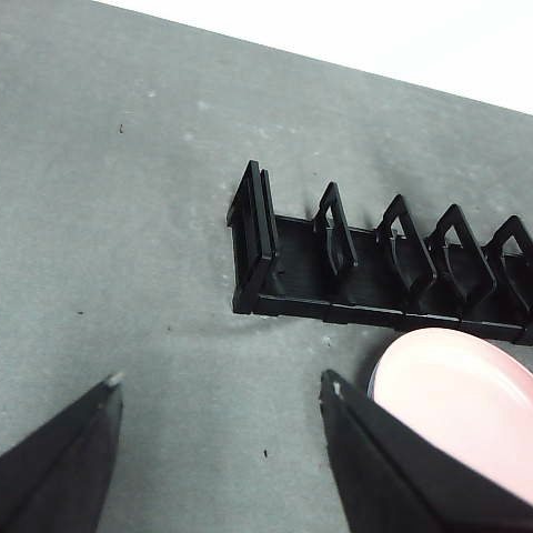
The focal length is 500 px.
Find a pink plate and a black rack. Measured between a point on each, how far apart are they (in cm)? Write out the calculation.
Pink plate: pixel (454, 388), depth ≈ 45.2 cm
Black rack: pixel (323, 269), depth ≈ 49.4 cm
Offset across the image ≈ 15.1 cm
Depth offset = 49.4 - 45.2 = 4.2 cm
Total distance = sqrt(offset across the image^2 + depth offset^2) = sqrt(15.1^2 + 4.2^2) = 15.7 cm
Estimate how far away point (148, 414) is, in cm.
36.6
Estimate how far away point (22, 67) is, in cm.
58.2
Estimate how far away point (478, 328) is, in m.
0.493
